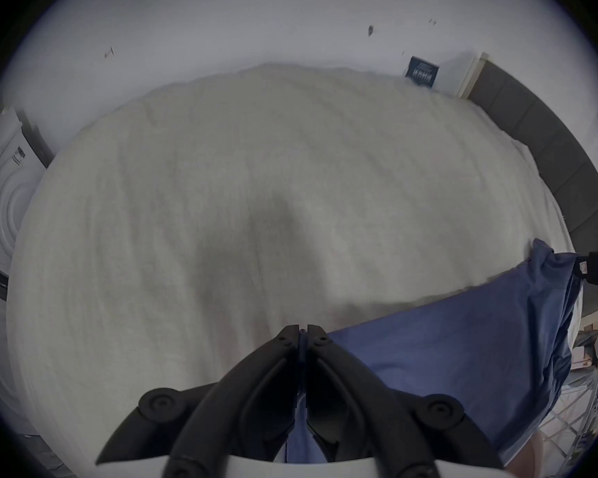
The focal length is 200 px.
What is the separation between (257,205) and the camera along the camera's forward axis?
0.662 feet

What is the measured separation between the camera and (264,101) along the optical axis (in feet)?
1.045

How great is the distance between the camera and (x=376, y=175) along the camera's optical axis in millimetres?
232

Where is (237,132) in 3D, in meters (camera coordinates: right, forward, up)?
(-0.094, 0.264, 0.163)

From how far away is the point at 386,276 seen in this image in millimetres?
173

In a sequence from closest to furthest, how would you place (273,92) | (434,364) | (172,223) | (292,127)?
(434,364) < (172,223) < (292,127) < (273,92)

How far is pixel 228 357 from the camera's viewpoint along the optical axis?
13.6cm

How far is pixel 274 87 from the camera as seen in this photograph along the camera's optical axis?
360 mm

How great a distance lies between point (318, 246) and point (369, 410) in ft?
0.493

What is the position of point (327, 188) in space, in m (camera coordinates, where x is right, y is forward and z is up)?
(0.032, 0.216, 0.057)

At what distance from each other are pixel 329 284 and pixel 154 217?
21.0 centimetres

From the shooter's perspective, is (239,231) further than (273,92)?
No

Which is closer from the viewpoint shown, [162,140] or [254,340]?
[254,340]

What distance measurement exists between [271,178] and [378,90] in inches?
17.76

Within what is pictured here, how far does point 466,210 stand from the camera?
22.0cm

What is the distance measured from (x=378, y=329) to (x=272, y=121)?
318 millimetres

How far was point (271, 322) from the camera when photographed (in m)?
0.152

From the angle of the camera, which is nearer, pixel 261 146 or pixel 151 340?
pixel 151 340

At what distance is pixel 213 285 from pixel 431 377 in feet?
0.710

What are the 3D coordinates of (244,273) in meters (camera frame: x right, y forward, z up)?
(-0.048, 0.169, -0.031)

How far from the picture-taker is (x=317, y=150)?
0.247 meters

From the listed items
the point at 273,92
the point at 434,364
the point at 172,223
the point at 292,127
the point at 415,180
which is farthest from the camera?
the point at 273,92

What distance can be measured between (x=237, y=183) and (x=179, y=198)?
0.245 ft
